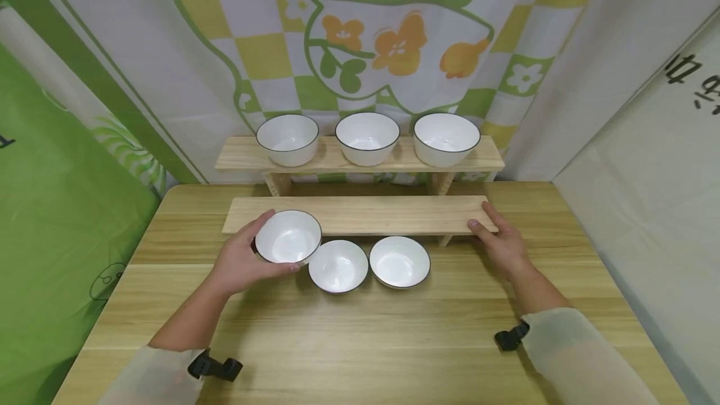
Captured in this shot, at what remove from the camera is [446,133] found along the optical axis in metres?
0.509

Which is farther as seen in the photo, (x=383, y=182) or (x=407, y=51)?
(x=383, y=182)

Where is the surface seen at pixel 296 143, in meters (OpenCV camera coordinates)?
(-0.113, -0.125, 0.523)

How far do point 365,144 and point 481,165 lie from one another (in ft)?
0.733

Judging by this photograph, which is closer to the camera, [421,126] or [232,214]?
[421,126]

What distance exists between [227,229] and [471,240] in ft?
1.697

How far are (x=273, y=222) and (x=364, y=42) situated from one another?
0.350m

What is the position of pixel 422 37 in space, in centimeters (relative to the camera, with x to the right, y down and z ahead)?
(10.0, -27.3, 40.7)

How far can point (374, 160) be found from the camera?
0.507 metres

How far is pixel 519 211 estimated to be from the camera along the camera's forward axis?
0.700m

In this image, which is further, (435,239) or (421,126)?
(435,239)

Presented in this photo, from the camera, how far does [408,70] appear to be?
44.5 centimetres

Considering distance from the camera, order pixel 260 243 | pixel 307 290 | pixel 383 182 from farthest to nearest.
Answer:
pixel 383 182 → pixel 307 290 → pixel 260 243

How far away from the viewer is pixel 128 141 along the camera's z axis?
1.986ft

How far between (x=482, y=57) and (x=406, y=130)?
182 millimetres

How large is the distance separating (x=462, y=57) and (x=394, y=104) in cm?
13.8

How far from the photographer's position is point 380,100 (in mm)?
505

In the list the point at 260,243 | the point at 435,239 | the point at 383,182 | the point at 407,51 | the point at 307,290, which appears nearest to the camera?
the point at 407,51

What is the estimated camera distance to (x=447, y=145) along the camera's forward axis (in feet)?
1.681

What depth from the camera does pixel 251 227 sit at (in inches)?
17.42

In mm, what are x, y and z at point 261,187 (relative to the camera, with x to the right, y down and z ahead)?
(-251, -44, 721)

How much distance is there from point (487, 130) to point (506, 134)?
44mm

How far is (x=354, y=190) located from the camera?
2.282 feet
